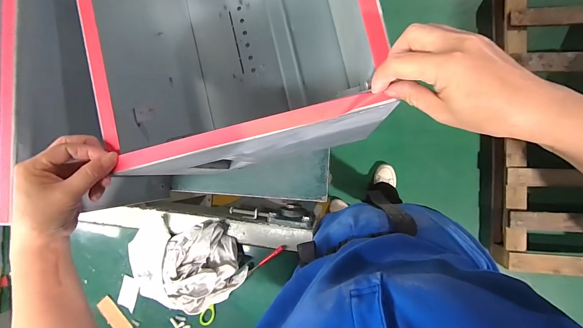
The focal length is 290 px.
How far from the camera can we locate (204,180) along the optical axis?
62.5 centimetres

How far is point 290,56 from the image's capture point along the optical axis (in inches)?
22.55

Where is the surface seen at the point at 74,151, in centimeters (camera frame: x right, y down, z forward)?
(-21.1, -1.2, 27.8)

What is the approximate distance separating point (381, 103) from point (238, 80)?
415 millimetres

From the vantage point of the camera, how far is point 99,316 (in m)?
0.62

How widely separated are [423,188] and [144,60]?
44.35 inches

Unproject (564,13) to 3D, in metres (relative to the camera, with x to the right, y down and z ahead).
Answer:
(1.002, -0.551, 1.052)

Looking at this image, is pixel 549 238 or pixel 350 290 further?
pixel 549 238

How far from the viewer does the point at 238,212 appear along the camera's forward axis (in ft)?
1.97

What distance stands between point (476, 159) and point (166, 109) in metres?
1.18

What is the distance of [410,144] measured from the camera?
1.21m

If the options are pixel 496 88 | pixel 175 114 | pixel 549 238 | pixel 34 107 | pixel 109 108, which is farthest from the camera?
pixel 549 238

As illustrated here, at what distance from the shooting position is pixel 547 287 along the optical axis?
1.14 m

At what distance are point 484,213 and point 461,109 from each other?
4.008 ft

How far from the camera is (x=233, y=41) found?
0.61 m

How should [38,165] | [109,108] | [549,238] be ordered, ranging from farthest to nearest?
[549,238] > [109,108] > [38,165]

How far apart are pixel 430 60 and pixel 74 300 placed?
38.1 centimetres

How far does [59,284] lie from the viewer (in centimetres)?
27.2

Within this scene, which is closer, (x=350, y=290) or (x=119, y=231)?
(x=350, y=290)

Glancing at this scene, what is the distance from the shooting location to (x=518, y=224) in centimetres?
106.4

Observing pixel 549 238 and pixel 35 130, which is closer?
pixel 35 130

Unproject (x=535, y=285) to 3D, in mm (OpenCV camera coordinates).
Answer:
(1007, 501, 1180)

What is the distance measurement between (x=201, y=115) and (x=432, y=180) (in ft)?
3.32
